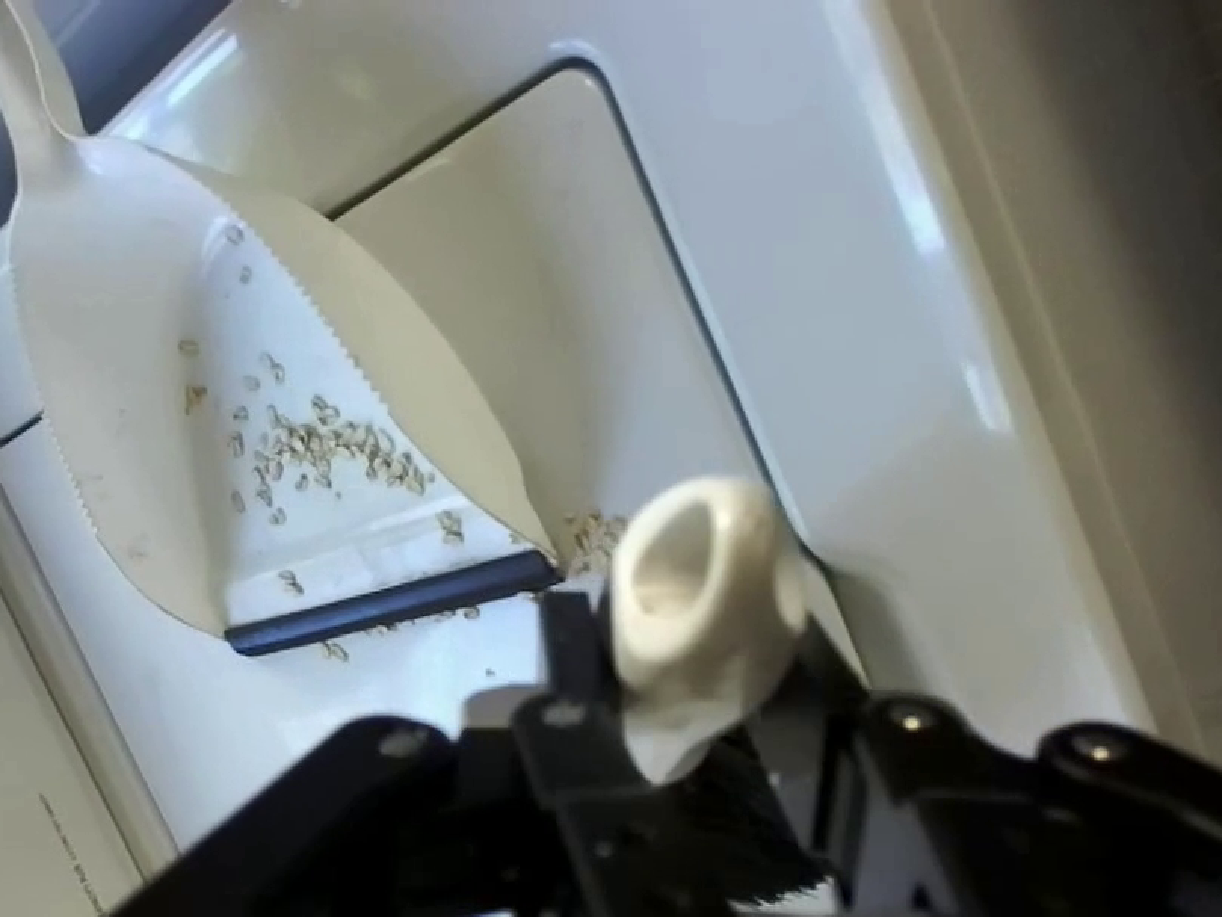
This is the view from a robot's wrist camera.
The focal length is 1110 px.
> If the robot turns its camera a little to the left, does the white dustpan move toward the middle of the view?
yes
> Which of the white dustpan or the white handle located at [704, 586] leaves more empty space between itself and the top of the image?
the white handle
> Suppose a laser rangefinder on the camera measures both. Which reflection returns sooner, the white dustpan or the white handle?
the white handle
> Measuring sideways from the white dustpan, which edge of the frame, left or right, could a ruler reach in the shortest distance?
left
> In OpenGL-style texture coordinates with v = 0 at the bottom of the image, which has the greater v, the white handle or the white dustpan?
the white dustpan
